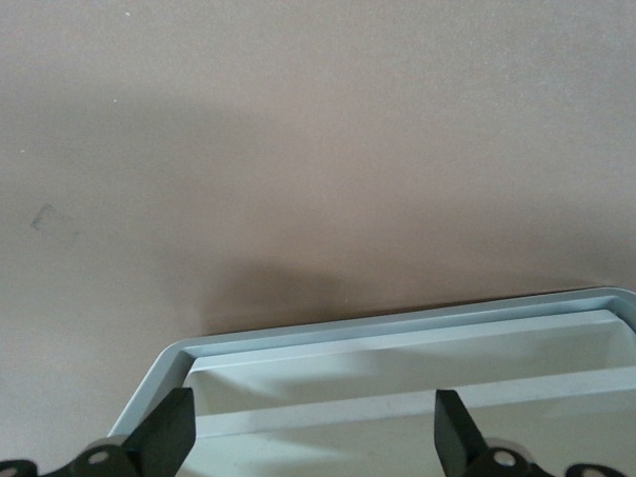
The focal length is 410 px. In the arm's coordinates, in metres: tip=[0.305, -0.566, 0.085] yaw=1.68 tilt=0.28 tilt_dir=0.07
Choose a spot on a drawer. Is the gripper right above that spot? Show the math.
Drawer: pixel (421, 321)
Going straight down, the gripper lands at: (316, 396)
Error right in the picture ≈ 0.058 m
Error up in the picture ≈ -0.006 m, after correcting for the viewing angle (in raw pixels, the point is above the landing spot)
Picture right, in the arm's axes = (cos(yaw), sin(yaw)) = (cos(1.68), sin(1.68)) = (-0.109, 0.994)
Picture up, in the arm's axes = (-sin(yaw), cos(yaw)) = (-0.994, -0.109)
Move = error right × picture right + error up × picture up = 0.058 × (-0.109, 0.994) + (-0.006) × (-0.994, -0.109) = (0.000, 0.058) m
Goal = tip + move = (0.305, -0.566) + (0.000, 0.058) = (0.305, -0.508) m
Length of the move = √(0.000² + 0.058²) = 0.058 m
Lined up (within 0.02 m)? 0.058 ≥ 0.02, so no
